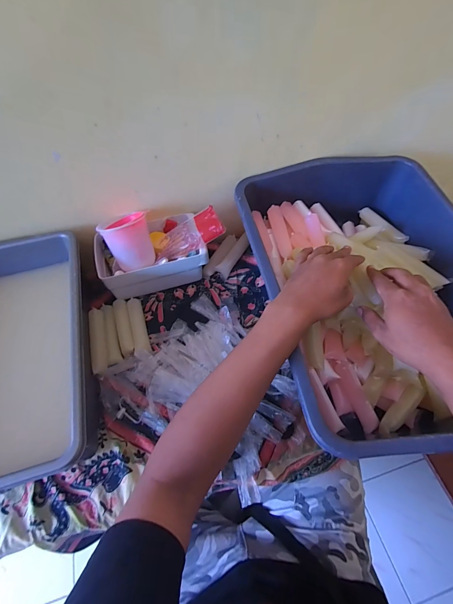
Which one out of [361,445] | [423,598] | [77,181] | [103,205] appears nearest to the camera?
[361,445]

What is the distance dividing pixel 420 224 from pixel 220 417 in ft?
1.67

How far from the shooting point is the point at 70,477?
42.6cm

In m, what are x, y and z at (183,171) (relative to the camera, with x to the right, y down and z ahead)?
(-0.074, -0.227, 0.516)

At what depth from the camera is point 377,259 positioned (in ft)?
1.67

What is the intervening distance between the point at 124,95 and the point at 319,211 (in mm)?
398

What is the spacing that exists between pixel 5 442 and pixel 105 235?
0.39 meters

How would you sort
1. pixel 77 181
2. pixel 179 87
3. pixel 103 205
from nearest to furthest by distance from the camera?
pixel 179 87 < pixel 77 181 < pixel 103 205

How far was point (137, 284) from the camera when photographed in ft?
1.82

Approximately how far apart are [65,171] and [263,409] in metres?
0.48

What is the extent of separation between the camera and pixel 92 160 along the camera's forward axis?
0.46 m

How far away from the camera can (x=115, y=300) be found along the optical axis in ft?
1.85

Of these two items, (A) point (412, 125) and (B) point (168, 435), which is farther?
(A) point (412, 125)

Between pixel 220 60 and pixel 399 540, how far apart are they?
1.27m

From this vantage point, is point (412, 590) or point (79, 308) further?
point (412, 590)

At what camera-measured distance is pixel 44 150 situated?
1.424 ft

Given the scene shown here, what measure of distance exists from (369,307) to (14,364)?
0.61 m

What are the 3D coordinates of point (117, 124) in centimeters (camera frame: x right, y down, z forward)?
(-15.9, -25.9, 43.1)

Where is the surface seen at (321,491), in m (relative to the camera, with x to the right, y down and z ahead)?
(0.160, 0.319, 0.499)

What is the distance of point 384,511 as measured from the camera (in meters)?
0.93

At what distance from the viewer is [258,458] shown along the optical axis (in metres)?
0.43

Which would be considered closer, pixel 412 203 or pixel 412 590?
pixel 412 203

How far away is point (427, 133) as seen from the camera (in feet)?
1.90
